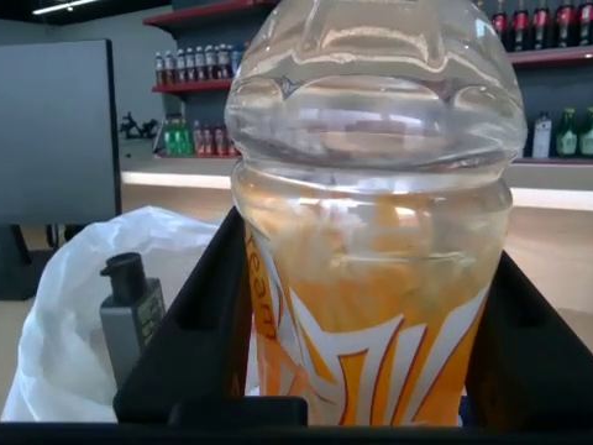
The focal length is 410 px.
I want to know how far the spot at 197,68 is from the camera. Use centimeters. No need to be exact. 221 centimeters, roughly.
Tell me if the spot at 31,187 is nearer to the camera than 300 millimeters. No
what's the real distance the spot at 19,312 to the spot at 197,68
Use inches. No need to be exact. About 72 inches.
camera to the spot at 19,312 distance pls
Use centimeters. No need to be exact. Depth: 65 centimeters.
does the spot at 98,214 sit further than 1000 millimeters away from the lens No
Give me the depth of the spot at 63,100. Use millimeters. I'd estimate 696 millimeters.
